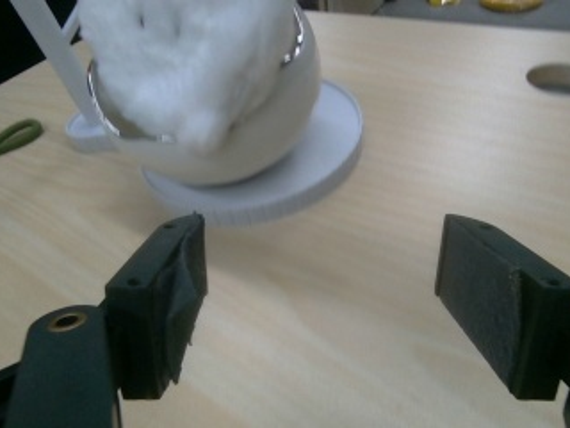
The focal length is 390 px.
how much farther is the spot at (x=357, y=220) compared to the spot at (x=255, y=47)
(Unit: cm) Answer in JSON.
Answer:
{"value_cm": 4.0}
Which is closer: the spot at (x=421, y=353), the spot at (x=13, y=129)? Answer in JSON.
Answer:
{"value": "spot at (x=421, y=353)"}
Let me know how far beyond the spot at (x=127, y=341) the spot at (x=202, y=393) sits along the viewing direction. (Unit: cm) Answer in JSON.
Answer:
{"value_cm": 10.4}
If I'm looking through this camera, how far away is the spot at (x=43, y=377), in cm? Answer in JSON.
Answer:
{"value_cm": 5.3}
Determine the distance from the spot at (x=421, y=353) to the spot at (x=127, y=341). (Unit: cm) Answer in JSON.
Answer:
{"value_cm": 13.8}
